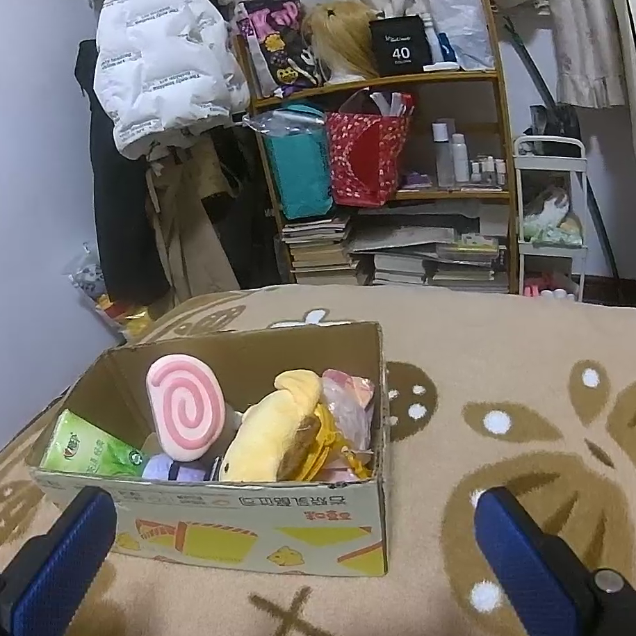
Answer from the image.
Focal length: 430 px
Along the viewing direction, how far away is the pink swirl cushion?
30.6 cm

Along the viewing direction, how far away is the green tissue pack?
27.7 cm

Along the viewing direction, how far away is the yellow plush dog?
25.0 cm

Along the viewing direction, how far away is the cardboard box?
24.1 cm

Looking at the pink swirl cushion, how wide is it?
5.6 cm

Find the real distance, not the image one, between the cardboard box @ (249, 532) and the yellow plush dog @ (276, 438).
5.9 cm

